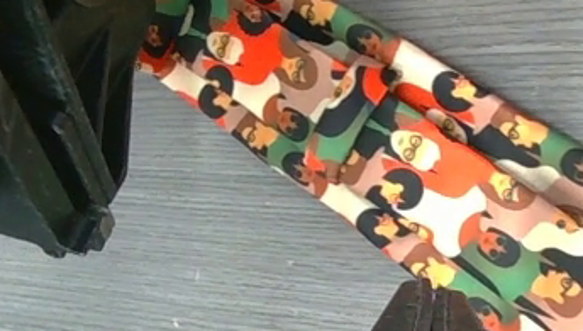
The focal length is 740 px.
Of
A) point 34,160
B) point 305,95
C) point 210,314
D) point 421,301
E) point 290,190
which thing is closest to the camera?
point 421,301

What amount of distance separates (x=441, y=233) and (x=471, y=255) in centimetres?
1.2

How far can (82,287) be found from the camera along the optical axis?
33.6 cm

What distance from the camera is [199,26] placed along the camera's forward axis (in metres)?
0.282

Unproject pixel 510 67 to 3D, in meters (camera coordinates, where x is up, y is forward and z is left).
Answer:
(0.032, 0.234, -0.072)

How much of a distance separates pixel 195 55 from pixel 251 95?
0.089 feet

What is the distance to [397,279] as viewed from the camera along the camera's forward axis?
0.255 metres

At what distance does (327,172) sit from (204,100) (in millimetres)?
58

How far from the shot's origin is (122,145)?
24.3 cm

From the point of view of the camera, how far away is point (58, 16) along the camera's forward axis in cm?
19.0

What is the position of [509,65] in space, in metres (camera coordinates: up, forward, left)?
(0.033, 0.235, -0.071)

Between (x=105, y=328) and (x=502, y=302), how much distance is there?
18.0 centimetres

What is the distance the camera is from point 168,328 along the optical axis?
312 millimetres

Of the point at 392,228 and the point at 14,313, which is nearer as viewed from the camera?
the point at 392,228

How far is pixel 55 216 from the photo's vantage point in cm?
20.0

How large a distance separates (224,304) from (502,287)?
119mm

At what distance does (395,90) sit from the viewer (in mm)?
245

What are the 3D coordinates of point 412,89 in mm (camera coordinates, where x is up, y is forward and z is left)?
(25, 242, -41)

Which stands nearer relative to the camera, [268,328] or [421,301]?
[421,301]

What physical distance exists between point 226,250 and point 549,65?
0.143m

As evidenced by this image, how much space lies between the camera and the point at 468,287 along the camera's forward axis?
230 mm

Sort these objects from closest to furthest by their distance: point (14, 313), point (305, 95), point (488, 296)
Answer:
point (488, 296) < point (305, 95) < point (14, 313)
